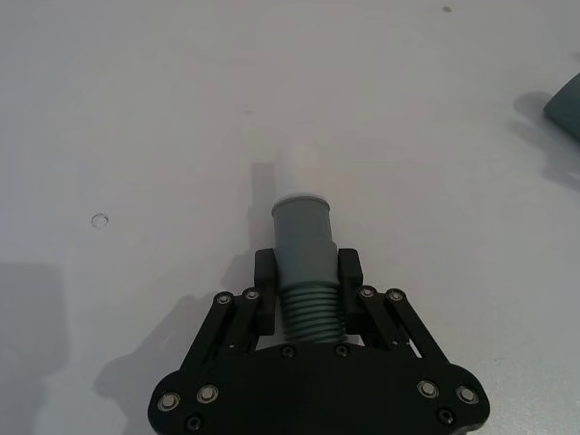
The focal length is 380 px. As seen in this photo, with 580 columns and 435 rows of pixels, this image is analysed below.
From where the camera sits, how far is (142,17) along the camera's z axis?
22.1cm

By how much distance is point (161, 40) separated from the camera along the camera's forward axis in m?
0.215

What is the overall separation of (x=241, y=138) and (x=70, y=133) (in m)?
0.082

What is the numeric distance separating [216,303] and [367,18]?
0.690 feet

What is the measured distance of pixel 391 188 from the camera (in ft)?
0.645

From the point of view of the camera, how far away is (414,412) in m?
0.097

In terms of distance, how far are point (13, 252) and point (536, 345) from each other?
0.233m

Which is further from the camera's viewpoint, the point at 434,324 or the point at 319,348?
the point at 434,324

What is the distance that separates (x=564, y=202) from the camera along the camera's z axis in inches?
8.21

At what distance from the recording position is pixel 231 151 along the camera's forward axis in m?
0.191

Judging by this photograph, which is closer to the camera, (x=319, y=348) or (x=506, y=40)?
(x=319, y=348)

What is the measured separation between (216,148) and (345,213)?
0.072 metres

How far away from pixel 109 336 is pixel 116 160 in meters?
0.081

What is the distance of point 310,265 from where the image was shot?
0.507ft

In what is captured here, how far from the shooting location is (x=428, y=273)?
0.180 m

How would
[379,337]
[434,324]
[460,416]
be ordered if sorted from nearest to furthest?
[460,416] → [379,337] → [434,324]

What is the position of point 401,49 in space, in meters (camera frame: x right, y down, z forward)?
(0.072, -0.108, 0.243)

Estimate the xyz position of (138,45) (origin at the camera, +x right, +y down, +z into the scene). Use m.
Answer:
(-0.084, -0.096, 0.211)

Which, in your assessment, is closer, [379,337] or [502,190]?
[379,337]

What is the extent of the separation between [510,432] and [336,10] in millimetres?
252

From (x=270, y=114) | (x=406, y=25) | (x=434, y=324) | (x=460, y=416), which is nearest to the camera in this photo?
(x=460, y=416)

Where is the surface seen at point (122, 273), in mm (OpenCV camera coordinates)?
(-71, 24, 159)

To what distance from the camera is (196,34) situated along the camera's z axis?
0.725 ft
